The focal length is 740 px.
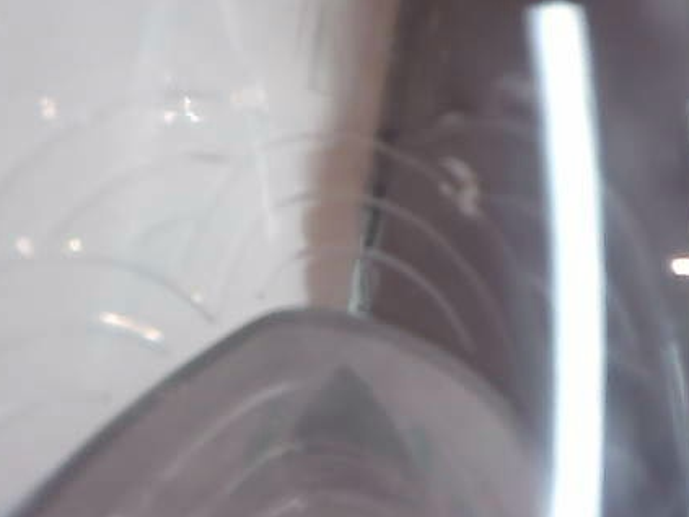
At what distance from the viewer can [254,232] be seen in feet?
1.191

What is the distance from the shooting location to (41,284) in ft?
0.762

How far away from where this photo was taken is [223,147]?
0.319 m

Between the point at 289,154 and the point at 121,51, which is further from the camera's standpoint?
the point at 289,154

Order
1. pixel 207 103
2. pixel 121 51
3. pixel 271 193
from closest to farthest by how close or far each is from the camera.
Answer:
pixel 121 51 → pixel 207 103 → pixel 271 193

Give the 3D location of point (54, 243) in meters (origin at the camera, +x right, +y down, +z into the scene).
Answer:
(-0.089, -0.005, 0.233)

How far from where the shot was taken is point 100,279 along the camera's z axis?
0.846ft

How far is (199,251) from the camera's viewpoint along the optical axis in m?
0.318

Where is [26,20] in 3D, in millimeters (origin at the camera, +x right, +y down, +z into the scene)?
(-86, -64, 206)

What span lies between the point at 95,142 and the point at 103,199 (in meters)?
0.020

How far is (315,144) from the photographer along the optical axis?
41.0 cm

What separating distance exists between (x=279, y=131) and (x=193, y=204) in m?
0.079

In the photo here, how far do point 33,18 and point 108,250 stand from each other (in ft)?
0.266

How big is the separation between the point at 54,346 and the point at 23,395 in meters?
0.018

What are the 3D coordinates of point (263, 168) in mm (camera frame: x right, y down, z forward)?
(-39, -43, 357)

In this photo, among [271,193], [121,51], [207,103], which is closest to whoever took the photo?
[121,51]

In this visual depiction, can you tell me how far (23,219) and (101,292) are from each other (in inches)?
1.90

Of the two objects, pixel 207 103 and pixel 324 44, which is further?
pixel 324 44

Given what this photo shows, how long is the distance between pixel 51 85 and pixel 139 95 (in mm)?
41

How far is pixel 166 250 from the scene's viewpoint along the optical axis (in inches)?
11.54

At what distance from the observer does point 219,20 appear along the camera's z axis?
0.294 m

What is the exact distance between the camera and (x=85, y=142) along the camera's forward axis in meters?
0.237

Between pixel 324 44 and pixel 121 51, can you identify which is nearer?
pixel 121 51
